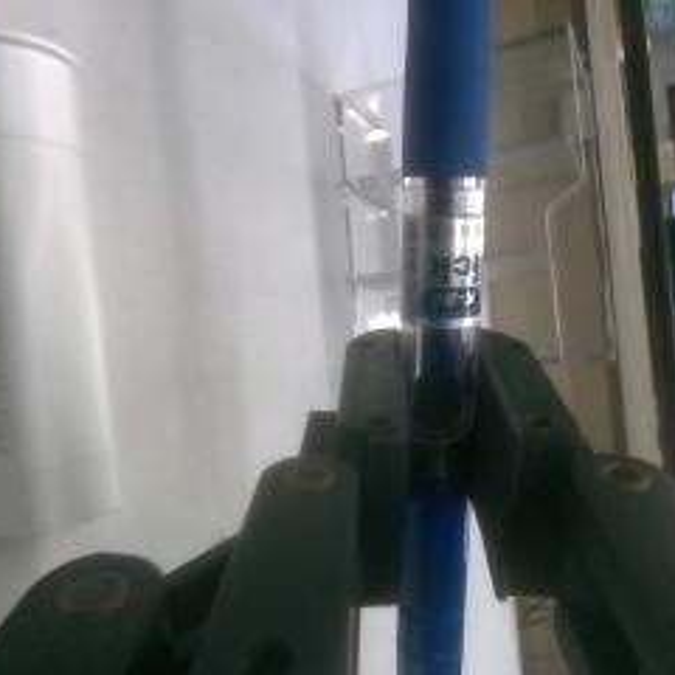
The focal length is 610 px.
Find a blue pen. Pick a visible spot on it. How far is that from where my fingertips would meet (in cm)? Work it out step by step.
Where the fingertips would meet: pixel (426, 384), depth: about 11.2 cm
Blue pen: pixel (448, 63), depth: about 7.6 cm
Forward = object depth - fingertip depth = 7.6 - 11.2 = -3.6 cm
Right of the fingertips: about 0.0 cm
Down from the fingertips: about -4.3 cm
Distance = sqrt(forward^2 + right^2 + down^2) = sqrt((-3.6)^2 + 0.0^2 + (-4.3)^2) = 5.6 cm
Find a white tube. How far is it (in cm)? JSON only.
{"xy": [1, 77], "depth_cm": 10.3}
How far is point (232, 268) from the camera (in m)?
0.19
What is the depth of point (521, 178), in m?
0.23
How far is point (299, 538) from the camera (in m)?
0.06
